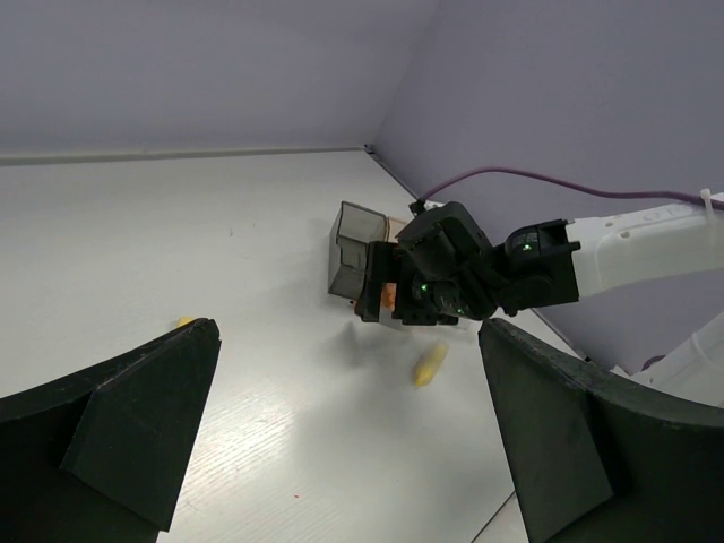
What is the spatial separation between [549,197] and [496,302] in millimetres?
477

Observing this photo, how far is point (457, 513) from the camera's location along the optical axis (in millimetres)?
485

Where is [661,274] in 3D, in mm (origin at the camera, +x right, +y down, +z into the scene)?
(252, -3, 373)

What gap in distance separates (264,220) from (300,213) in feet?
0.248

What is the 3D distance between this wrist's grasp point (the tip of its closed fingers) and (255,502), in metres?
0.337

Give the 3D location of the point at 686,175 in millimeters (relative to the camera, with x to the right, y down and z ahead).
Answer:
(491, -156, 670)

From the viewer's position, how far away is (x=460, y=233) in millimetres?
414

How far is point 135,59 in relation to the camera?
610 mm

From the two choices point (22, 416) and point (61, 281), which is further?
point (61, 281)

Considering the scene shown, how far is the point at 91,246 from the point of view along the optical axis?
532 millimetres

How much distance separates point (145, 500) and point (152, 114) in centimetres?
71.3

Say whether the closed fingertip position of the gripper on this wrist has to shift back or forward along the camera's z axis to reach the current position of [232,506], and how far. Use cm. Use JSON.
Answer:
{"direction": "forward", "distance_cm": 24.9}

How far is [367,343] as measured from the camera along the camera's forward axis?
60.8 cm

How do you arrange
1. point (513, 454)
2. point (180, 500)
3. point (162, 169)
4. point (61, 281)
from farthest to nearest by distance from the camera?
point (162, 169)
point (61, 281)
point (180, 500)
point (513, 454)

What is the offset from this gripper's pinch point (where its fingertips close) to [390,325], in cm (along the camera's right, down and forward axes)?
(4.3, 5.3, 50.2)

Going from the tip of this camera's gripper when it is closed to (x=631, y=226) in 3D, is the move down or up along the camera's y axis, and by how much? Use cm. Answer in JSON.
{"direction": "up", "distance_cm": 5.9}

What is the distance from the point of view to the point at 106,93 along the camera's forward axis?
61.8 centimetres

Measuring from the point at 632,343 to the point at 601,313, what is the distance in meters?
0.072

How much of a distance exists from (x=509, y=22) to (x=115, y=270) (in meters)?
0.774

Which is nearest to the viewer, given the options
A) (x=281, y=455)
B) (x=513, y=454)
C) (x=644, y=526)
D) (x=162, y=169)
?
(x=644, y=526)

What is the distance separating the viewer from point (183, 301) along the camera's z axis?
53.2cm

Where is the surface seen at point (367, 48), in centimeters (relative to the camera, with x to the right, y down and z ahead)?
(0.4, -45.0, 86.1)

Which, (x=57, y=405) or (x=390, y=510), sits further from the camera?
(x=390, y=510)

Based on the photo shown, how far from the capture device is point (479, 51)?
85.2 centimetres

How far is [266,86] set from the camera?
77.9cm

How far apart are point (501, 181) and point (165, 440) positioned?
86.9 cm
